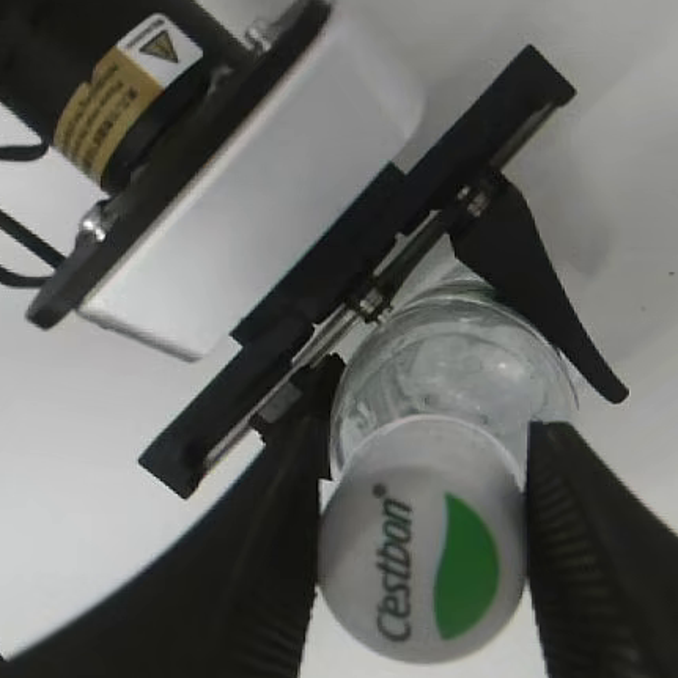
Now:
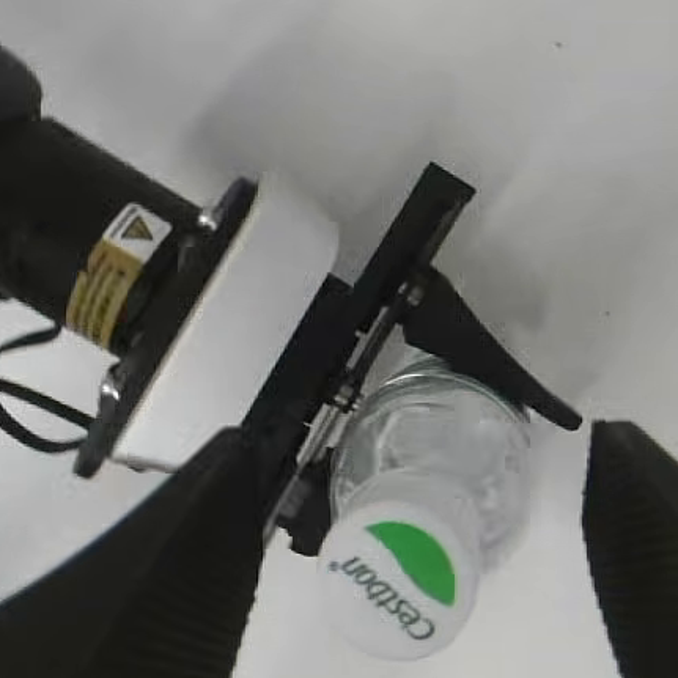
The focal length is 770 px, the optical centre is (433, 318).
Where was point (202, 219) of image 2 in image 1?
[252, 36]
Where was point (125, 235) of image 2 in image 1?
[144, 49]
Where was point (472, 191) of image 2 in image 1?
[572, 92]
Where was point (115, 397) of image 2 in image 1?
[98, 237]
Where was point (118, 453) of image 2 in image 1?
[88, 308]
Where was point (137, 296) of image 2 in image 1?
[148, 126]
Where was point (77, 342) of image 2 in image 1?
[63, 164]
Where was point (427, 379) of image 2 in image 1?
[470, 307]
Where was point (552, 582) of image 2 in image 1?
hidden
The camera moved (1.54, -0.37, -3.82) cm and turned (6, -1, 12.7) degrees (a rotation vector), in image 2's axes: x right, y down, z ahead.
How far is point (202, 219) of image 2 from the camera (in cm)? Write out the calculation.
In image 1: (252, 36)
Lens distortion: small
Without the rotation = (252, 36) rotated by (-6, 1, -12.7) degrees = (224, 168)
Disparity in y = 168 - 219 = -51 px
Pixels from centre = 168 - 318 = -150 px
Depth = (focal length · move down - pixels from centre · move ahead) / disparity = (770 · (-0.37) - (-150) · (-3.82)) / (-51) = (-284.9 - 573) / (-51) = -857.9 / (-51) = 16.8 cm
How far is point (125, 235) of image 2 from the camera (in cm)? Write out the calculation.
In image 1: (144, 49)
Lens distortion: small
Without the rotation = (144, 49) rotated by (-6, 1, -12.7) degrees = (125, 203)
Disparity in y = 203 - 235 = -32 px
Pixels from centre = 203 - 318 = -115 px
Depth = (focal length · move down - pixels from centre · move ahead) / disparity = (770 · (-0.37) - (-115) · (-3.82)) / (-32) = (-284.9 - 439.3) / (-32) = -724.2 / (-32) = 22.6 cm
